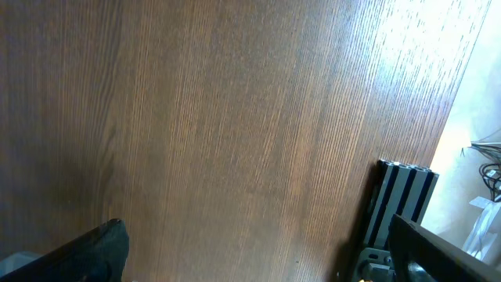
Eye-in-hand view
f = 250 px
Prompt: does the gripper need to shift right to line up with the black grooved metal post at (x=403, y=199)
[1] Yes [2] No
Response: [1] Yes

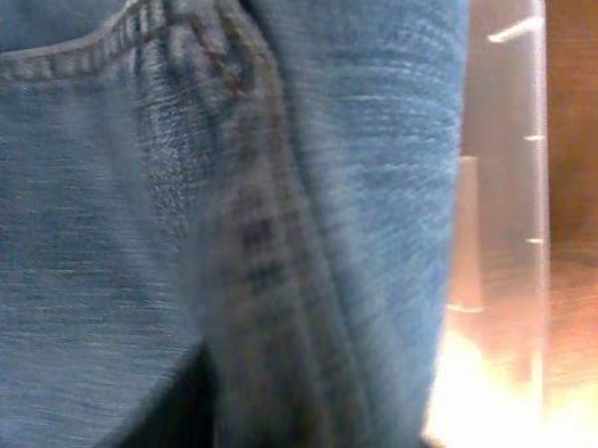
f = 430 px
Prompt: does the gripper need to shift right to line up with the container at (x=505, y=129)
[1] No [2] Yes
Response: [2] Yes

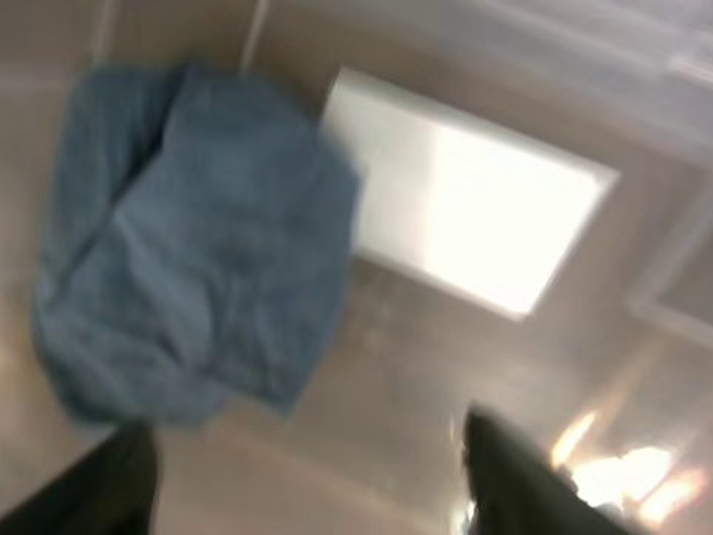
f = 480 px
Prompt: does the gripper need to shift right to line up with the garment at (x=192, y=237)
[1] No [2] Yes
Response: [1] No

